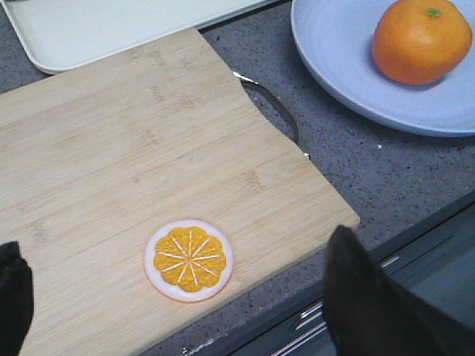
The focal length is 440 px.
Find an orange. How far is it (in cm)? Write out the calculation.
Location: (424, 35)
Edges: (392, 4), (444, 73)
Size in pixels = √((444 − 392)² + (73 − 4)²) = 86 px
Real size ≈ 7.4 cm
Depth = focal length × real size ÷ size in pixels = 440 × 7.4 ÷ 86 = 37.9 cm
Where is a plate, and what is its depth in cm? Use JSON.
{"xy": [334, 18], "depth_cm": 44.2}
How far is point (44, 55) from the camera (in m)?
0.417
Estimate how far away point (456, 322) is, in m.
0.074
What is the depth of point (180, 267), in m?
0.284
